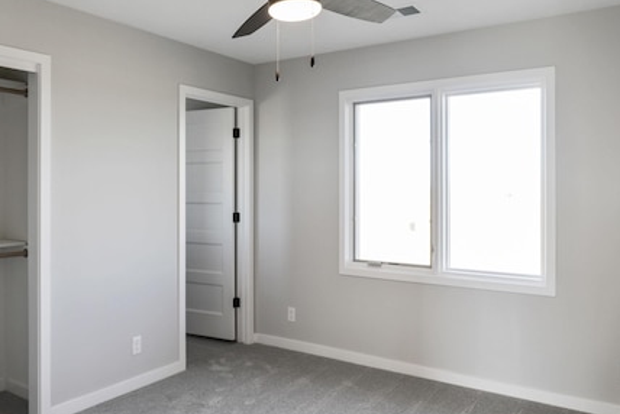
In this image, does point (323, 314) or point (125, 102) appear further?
point (323, 314)

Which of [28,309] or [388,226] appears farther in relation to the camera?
[388,226]

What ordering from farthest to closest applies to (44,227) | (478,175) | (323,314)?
(323,314), (478,175), (44,227)

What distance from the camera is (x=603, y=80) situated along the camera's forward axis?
328 cm

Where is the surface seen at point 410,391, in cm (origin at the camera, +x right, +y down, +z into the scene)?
(72, 131, 376)

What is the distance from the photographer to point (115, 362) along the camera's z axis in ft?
12.1

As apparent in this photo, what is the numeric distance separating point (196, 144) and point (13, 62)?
84.2 inches

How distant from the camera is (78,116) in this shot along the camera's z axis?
3.38 meters

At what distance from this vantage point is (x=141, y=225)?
12.6 feet

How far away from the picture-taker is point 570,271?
11.3 feet

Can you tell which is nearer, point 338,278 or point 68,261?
point 68,261

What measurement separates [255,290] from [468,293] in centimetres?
200

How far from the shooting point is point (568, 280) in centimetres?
344

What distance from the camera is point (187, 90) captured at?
4151 millimetres

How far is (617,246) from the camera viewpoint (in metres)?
3.27

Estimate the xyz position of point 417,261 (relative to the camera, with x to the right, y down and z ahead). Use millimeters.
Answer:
(855, 427, 4146)

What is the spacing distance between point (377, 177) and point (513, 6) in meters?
1.67

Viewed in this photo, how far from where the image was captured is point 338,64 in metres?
4.37

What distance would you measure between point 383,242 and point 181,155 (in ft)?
5.83

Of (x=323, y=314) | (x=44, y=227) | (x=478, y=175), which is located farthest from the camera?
(x=323, y=314)

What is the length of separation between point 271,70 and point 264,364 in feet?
8.48

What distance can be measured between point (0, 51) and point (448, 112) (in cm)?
298

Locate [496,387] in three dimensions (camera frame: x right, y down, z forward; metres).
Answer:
(1.32, 1.27, 3.73)
